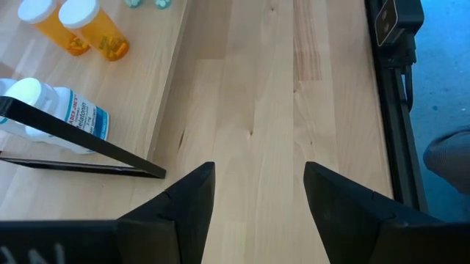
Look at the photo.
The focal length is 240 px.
Query: If a tool sits on the right side of the white cap at (78, 11) in the camera's view and pushes it sideways, will the white cap at (78, 11) move away from the gripper?
Result: Yes
Query: Would the white bottle at (74, 110) be in the half of this photo touching the neighbouring image if the neighbour went on the left?
Result: Yes
